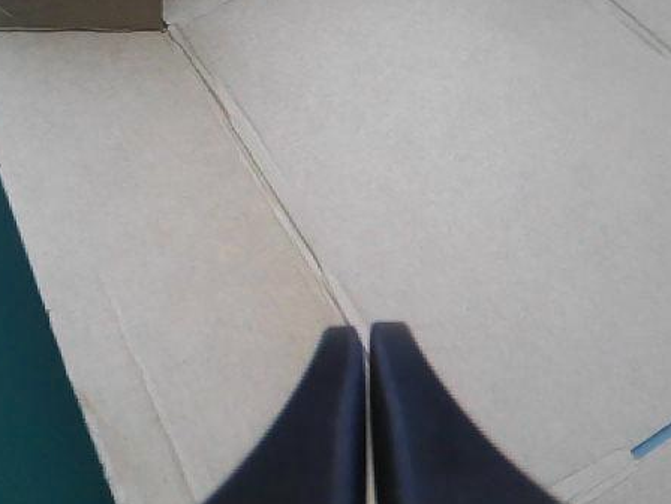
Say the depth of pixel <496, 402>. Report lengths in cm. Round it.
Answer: 26 cm.
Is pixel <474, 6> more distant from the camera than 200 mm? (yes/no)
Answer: Yes.
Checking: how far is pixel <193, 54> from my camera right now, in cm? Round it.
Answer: 34 cm.
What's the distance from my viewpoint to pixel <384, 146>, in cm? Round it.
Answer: 31 cm.
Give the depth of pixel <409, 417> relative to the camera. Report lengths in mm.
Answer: 89 mm.
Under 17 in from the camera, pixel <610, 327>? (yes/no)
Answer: Yes.
